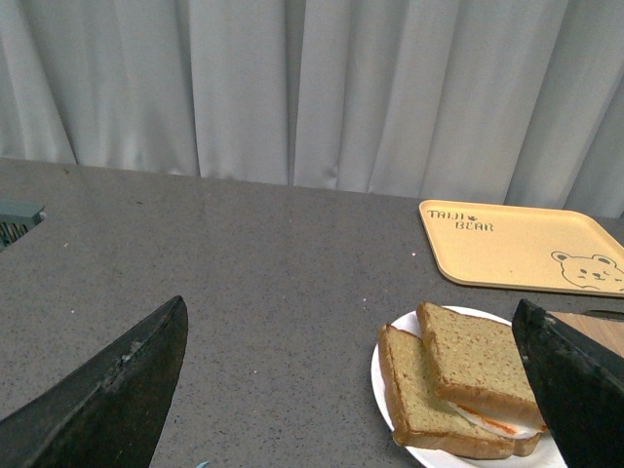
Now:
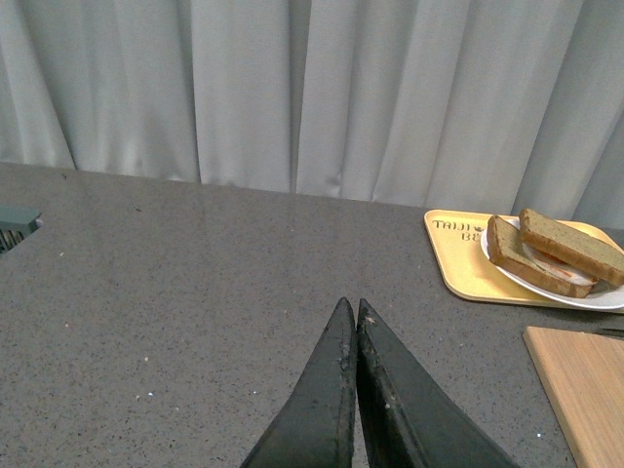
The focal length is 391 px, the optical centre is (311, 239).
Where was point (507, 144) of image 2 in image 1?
[499, 135]
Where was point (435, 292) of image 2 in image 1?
[429, 277]
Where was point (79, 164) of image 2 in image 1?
[80, 159]
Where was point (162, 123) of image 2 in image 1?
[161, 118]
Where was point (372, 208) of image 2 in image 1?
[369, 199]
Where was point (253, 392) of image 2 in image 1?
[254, 371]
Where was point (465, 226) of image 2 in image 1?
[459, 215]
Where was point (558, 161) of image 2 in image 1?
[549, 151]
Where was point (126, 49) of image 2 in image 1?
[125, 45]
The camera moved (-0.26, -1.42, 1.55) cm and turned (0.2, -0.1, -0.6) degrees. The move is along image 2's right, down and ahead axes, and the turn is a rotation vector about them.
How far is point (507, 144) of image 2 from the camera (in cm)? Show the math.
Same point in image 1: (499, 135)
Lens distortion: small
Corrected for the turn = (499, 135) rotated by (-0.2, 0.1, 0.6) degrees = (501, 138)
Parallax in x = 501 - 507 = -6 px, too small to triangulate
Depth ≈ 63.5 cm
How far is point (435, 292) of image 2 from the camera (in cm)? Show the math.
Same point in image 1: (429, 277)
Lens distortion: small
Corrected for the turn = (429, 277) rotated by (-0.2, 0.1, 0.6) degrees = (429, 280)
Parallax in y = 280 - 292 = -12 px
Pixels from centre = 280 - 239 = 41 px
Depth = (focal length · move down - pixels from centre · move ahead) / parallax = (391 · (-1.42) - 41 · 1.55) / (-12) = (-555.22 - 63.55) / (-12) = -618.77 / (-12) = 51.6 cm
